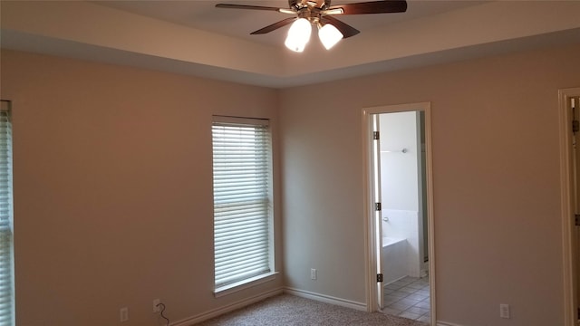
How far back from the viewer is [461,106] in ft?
12.8

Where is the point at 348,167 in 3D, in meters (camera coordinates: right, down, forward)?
(0.60, 0.04, 4.66)

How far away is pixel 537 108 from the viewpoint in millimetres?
3531

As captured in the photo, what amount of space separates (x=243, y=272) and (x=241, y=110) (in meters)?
1.73

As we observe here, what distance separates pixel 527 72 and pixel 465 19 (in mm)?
683

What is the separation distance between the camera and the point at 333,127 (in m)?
4.75

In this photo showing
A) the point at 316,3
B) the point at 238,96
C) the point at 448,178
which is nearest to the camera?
the point at 316,3

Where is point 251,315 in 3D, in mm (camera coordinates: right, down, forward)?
(-382, 1513, 4488)

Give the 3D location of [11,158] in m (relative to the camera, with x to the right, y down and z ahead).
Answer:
(-1.96, -0.04, 3.19)

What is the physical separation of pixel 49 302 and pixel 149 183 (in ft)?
3.92

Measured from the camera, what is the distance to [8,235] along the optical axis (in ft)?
10.6

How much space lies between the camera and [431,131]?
407 cm

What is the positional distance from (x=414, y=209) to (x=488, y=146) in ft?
7.32

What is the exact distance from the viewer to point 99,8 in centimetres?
320

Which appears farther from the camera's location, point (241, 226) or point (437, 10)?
point (241, 226)

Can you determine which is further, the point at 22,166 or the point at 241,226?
the point at 241,226

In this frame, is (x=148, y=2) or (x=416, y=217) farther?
(x=416, y=217)

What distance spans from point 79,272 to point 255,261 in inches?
77.3

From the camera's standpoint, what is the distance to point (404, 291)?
207 inches

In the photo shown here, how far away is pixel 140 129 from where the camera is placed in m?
3.93

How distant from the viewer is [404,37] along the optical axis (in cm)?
372

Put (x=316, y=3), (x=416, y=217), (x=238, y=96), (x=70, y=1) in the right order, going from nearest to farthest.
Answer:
(x=316, y=3), (x=70, y=1), (x=238, y=96), (x=416, y=217)

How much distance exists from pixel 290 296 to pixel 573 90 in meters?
3.39
